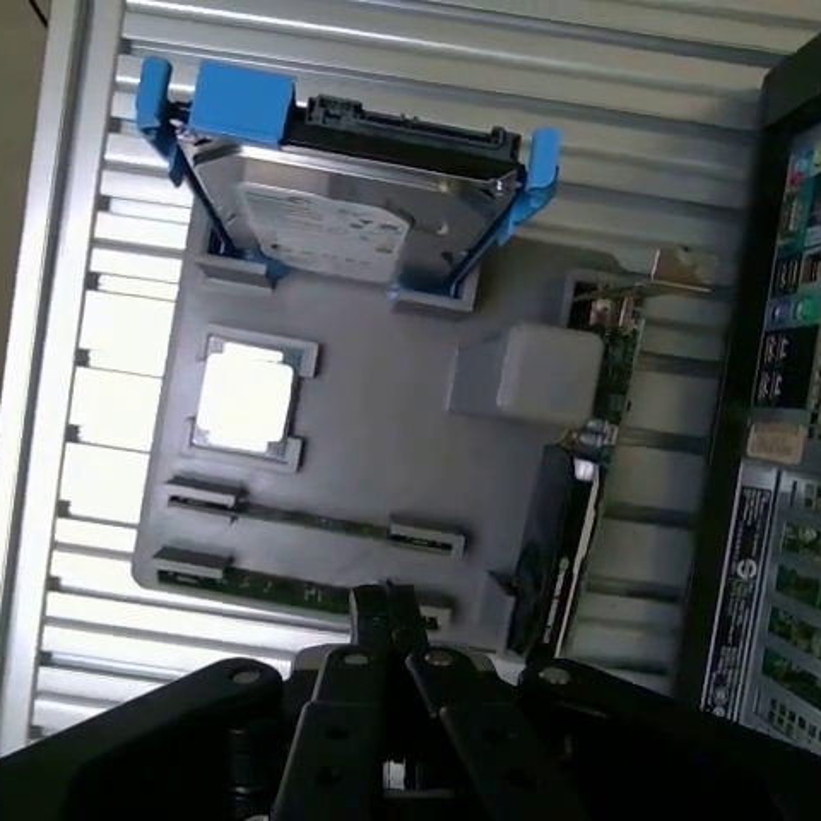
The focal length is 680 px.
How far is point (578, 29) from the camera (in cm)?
33.7
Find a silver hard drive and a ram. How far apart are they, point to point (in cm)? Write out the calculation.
Silver hard drive: pixel (332, 206), depth ≈ 22.2 cm
Ram: pixel (271, 587), depth ≈ 32.9 cm
Difference in the image plane ≈ 15.5 cm
Depth difference = 32.9 − 22.2 = 10.7 cm
Total distance = √(difference in the image plane² + depth difference²) = √(15.5² + 10.7²) = 18.8 cm
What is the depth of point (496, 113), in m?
0.340
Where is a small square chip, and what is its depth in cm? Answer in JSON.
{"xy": [248, 402], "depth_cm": 32.4}
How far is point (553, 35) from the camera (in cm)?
33.8
